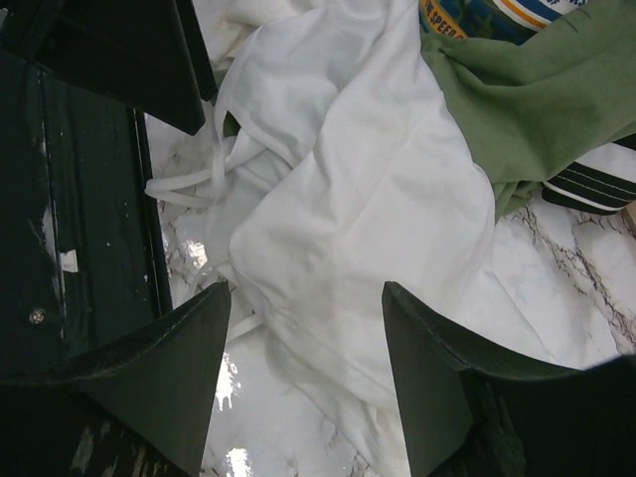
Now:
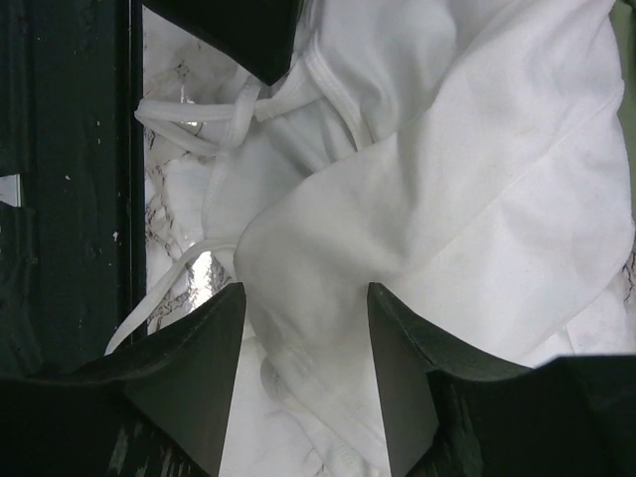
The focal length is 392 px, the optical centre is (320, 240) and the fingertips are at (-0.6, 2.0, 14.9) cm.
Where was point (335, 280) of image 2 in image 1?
[297, 250]
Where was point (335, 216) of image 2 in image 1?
[287, 208]
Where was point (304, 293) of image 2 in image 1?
[277, 262]
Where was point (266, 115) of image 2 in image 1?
[231, 166]
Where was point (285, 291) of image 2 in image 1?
[265, 267]
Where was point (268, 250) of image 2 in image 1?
[248, 243]
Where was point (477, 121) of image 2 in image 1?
[355, 130]
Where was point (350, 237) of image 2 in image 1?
[299, 218]
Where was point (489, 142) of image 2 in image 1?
[367, 140]
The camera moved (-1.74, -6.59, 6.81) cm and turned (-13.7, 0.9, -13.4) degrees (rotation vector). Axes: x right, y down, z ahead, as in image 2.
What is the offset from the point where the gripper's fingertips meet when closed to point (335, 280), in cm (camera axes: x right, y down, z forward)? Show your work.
Match in image 1: (297, 250)
Lens distortion: small
With the camera's turn undone = (297, 250) rotated by (13.7, -0.9, 13.4) degrees = (300, 149)
Disparity in y = 149 − 280 = -131 px
Pixels from centre = 149 − 240 = -91 px
Depth = (focal length × move down − pixels from centre × move ahead) / disparity = (392 × (-6.59) − (-91) × 6.81) / (-131) = (-2583.28 − (-619.71)) / (-131) = -1963.57 / (-131) = 15.0 cm
Right of the camera = (x − centre x) × depth / focal length = (335 − 320) × 15.0 / 392 = 0.6 cm
Down from the camera = (y − centre y) × depth / focal length = (280 − 240) × 15.0 / 392 = 1.5 cm
From the fingertips = (right, down, depth) − fingertips = (0.6, 1.5, 15.0) − (-0.6, 2.0, 14.9) = (1.2, -0.5, 0.1) cm
Would the fingertips close on that exact spot? yes
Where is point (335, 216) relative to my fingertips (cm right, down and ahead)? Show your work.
Match in image 1: (287, 208)
Lens distortion: small
With the camera's turn undone = (287, 208) rotated by (13.7, -0.9, 13.4) degrees = (299, 103)
Disparity in y = 103 − 216 = -113 px
Pixels from centre = 103 − 240 = -137 px
Depth = (focal length × move down − pixels from centre × move ahead) / disparity = (392 × (-6.59) − (-137) × 6.81) / (-113) = (-2583.28 − (-932.97)) / (-113) = -1650.31 / (-113) = 14.6 cm
Right of the camera = (x − centre x) × depth / focal length = (335 − 320) × 14.6 / 392 = 0.6 cm
Down from the camera = (y − centre y) × depth / focal length = (216 − 240) × 14.6 / 392 = -0.9 cm
From the fingertips = (right, down, depth) − fingertips = (0.6, -0.9, 14.6) − (-0.6, 2.0, 14.9) = (1.2, -2.9, -0.3) cm
Would the fingertips close on that exact spot? no
